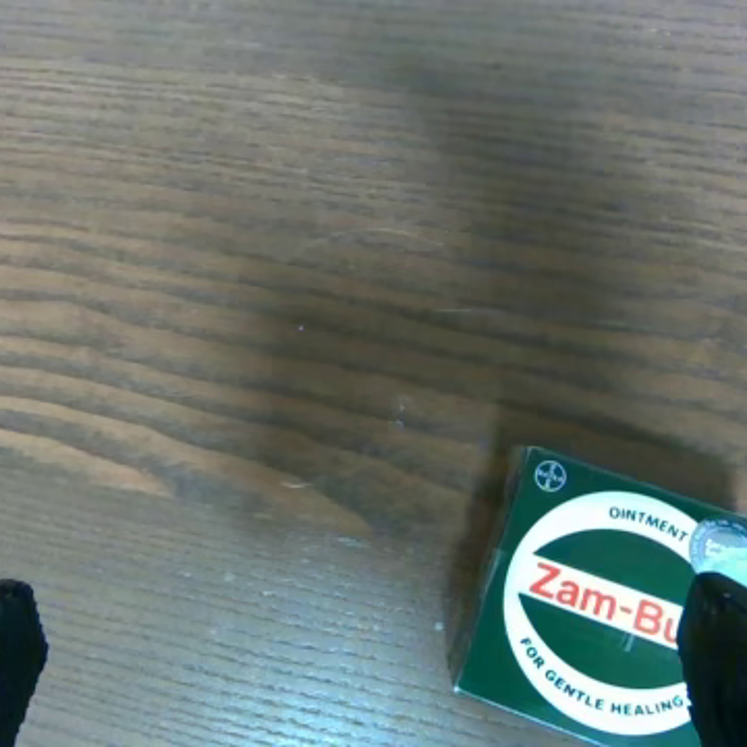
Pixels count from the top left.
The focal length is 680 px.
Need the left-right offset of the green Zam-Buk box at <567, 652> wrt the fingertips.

That's 5.4 cm right.

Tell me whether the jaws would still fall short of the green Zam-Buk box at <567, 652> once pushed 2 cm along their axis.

Yes

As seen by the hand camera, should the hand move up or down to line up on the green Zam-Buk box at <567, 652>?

Down, in the camera frame.

